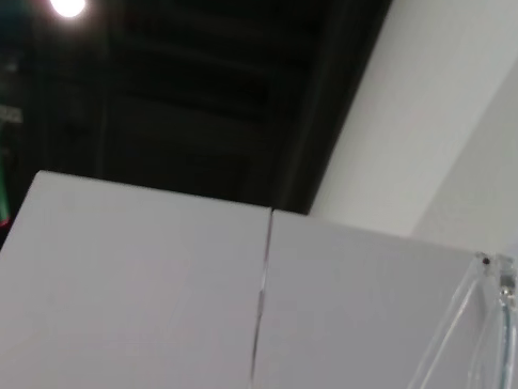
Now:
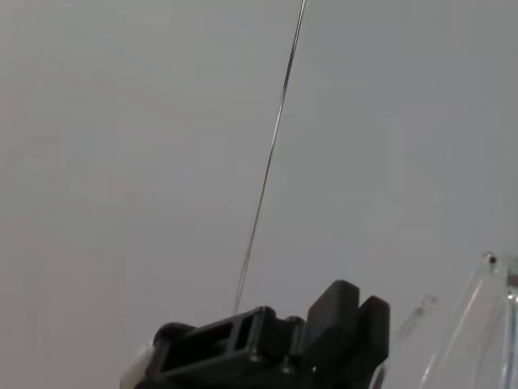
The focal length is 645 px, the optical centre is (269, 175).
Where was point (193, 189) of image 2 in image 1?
out of view
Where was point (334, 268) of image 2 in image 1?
out of view
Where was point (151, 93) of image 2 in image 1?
out of view
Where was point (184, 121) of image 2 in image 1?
out of view
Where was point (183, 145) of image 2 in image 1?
out of view
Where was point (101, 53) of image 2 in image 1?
out of view
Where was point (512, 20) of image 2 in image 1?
[444, 333]
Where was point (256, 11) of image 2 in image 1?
[216, 348]
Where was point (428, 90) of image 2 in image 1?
out of view
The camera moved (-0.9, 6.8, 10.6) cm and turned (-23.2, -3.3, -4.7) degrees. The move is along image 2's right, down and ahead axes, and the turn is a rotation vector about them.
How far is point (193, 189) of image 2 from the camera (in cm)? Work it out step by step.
Same point in image 1: out of view, so can't triangulate
Estimated depth ~ 73.4 cm
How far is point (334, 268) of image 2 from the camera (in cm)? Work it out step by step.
Same point in image 1: out of view, so can't triangulate
Estimated depth ~ 73.9 cm
